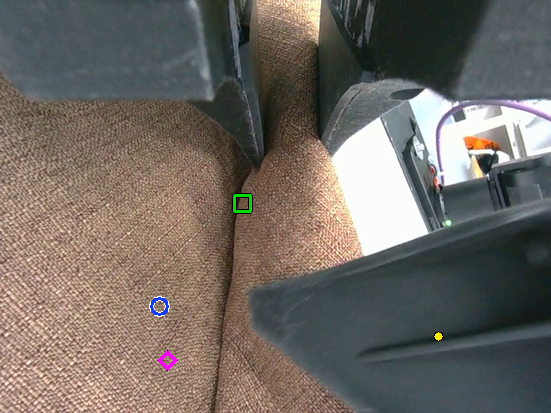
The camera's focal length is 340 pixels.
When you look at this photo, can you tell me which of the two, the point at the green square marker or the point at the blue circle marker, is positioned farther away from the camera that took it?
point at the green square marker
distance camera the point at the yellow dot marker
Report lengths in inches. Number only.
3.0
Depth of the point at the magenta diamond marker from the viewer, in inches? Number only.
3.8
